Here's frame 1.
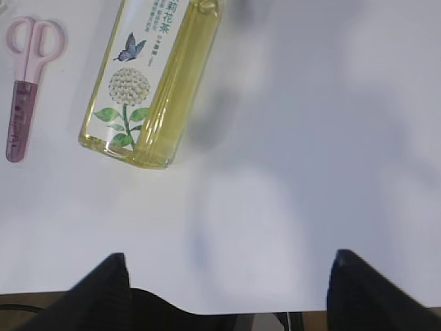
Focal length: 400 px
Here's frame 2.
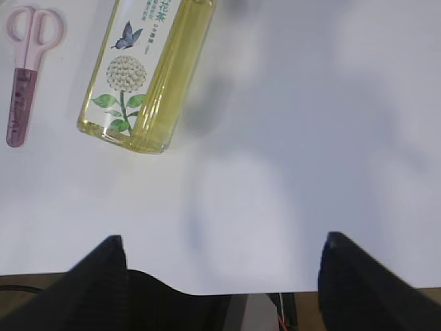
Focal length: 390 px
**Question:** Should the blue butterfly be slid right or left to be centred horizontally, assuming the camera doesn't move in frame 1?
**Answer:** Right.

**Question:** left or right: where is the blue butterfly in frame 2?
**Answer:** Left.

